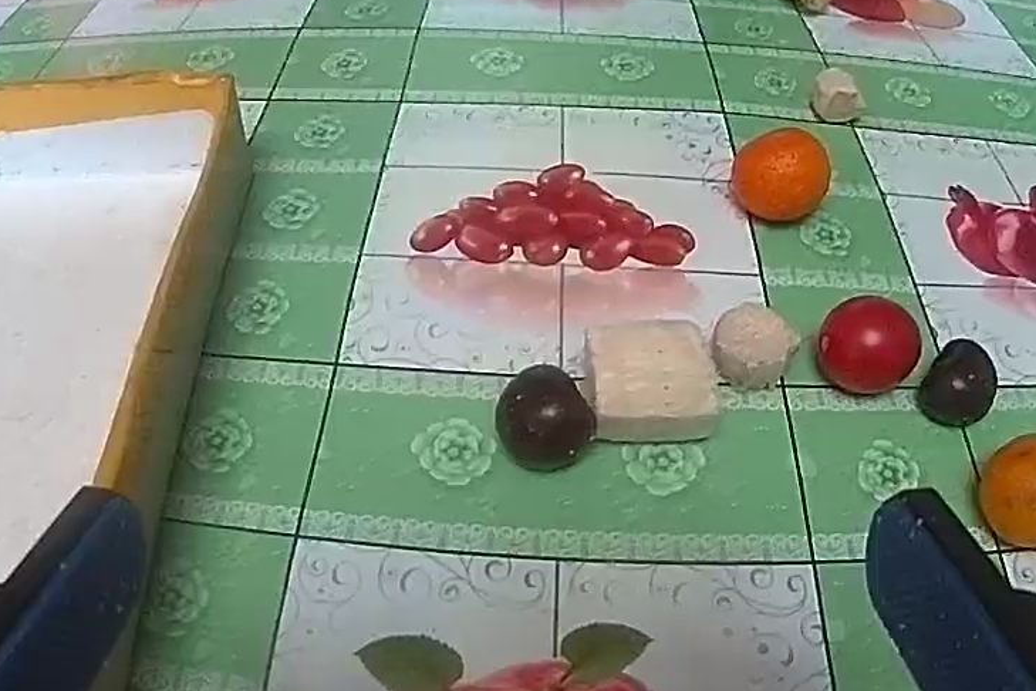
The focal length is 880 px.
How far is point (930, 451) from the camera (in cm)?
23.4
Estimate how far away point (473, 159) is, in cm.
33.4
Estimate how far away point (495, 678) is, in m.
0.187
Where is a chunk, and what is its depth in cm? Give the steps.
Location: (645, 376)
Edges: (588, 384), (714, 377)
Apparent span = sqrt((714 - 588)^2 + (384 - 377)^2) = 126 px
Actual span ≈ 3.3 cm
Distance from the camera = focal length * actual span / apparent span = 880 * 3.3 / 126 = 23.0 cm
